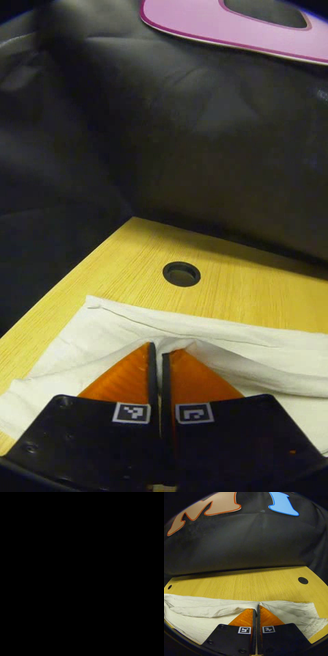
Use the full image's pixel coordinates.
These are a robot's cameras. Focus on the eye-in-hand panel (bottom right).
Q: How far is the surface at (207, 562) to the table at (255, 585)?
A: roughly 232 millimetres
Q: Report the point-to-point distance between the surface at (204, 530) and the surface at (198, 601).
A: roughly 289 millimetres
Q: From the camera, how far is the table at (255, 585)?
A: roughly 281 millimetres
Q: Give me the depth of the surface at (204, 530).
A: roughly 188 millimetres
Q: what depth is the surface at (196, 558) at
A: roughly 261 millimetres
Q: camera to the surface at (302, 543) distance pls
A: roughly 254 millimetres
